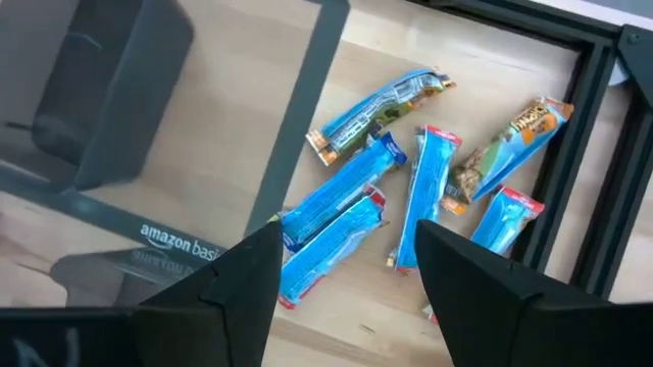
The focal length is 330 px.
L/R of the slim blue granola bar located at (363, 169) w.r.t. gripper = right
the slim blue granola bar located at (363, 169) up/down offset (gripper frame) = 35 millimetres down
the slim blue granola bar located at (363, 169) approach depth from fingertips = 176 millimetres
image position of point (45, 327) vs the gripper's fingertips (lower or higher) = lower
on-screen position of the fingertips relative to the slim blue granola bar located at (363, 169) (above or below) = below
